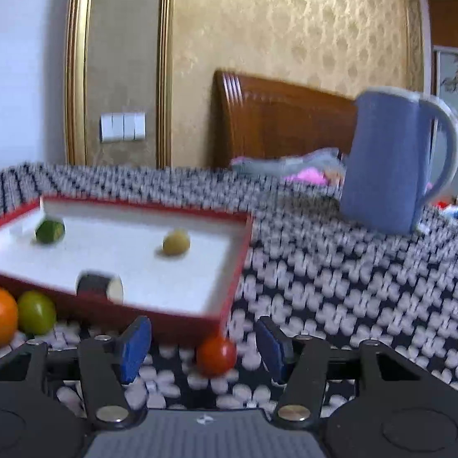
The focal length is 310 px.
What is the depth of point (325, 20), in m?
1.36
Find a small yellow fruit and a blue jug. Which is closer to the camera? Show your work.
Small yellow fruit: pixel (176, 242), depth ≈ 32.1 cm
Blue jug: pixel (393, 160), depth ≈ 39.5 cm
Comparison: 32.1 < 39.5
Answer: small yellow fruit
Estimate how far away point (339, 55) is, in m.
1.51
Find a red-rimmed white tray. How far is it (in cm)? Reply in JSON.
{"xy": [236, 271], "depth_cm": 25.1}
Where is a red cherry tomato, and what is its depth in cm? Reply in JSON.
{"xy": [216, 355], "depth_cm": 18.6}
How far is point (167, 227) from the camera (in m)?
0.39
